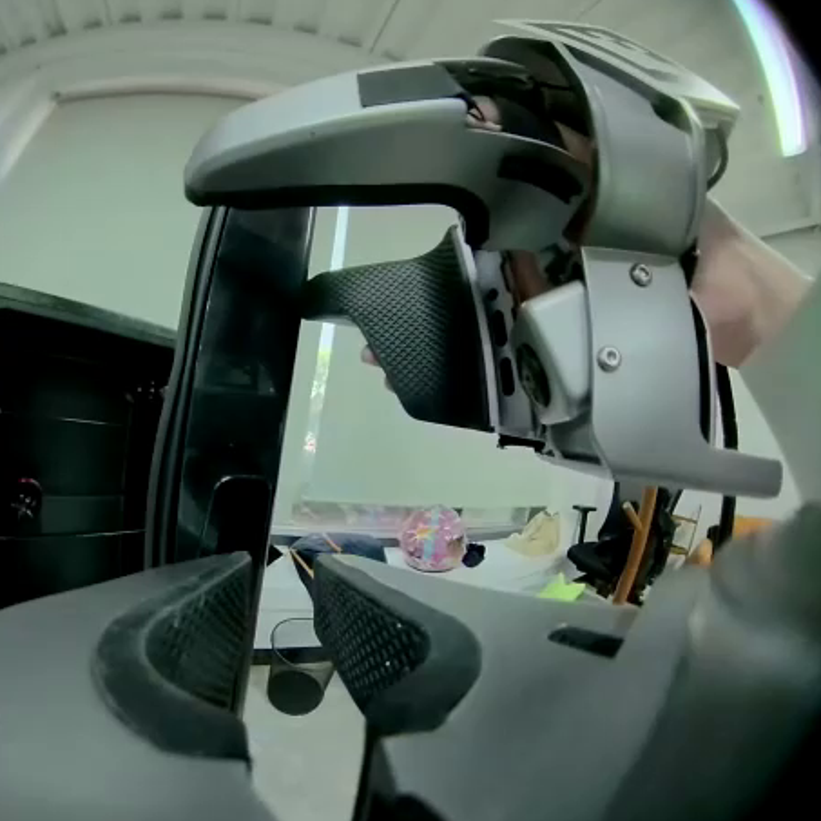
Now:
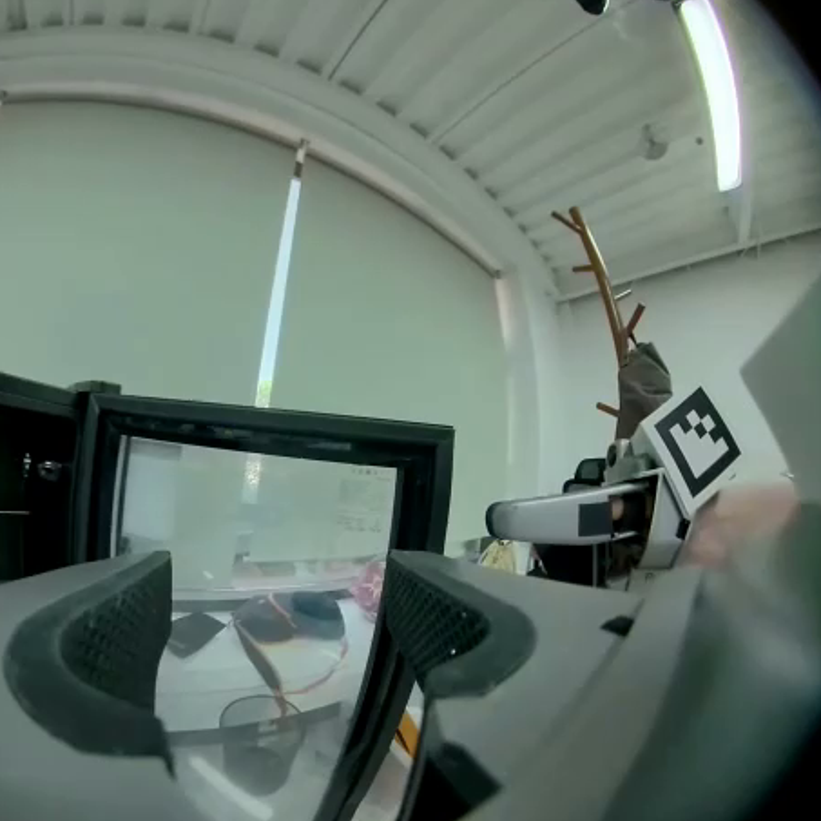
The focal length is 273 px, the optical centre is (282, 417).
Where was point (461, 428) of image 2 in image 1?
hidden
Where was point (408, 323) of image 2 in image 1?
hidden
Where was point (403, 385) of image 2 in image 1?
hidden
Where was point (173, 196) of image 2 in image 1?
hidden
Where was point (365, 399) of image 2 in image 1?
hidden
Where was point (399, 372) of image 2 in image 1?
hidden
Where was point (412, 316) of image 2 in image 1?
hidden
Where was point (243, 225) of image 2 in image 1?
hidden
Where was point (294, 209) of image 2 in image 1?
hidden
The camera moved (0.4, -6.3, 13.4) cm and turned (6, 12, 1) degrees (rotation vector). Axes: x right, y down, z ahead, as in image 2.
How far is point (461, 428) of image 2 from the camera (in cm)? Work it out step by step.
Match in image 1: hidden, so can't triangulate
Depth by eye: about 134.9 cm
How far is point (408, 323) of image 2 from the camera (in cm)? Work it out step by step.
Match in image 1: hidden, so can't triangulate
Depth by eye: about 125.8 cm
